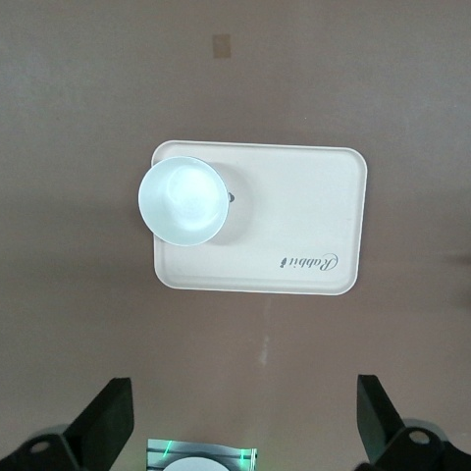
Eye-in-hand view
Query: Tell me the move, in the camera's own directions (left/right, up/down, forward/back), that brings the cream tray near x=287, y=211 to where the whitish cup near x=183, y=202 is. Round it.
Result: left: 15 centimeters, then up: 1 centimeter, then back: 2 centimeters
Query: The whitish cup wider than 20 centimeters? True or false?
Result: false
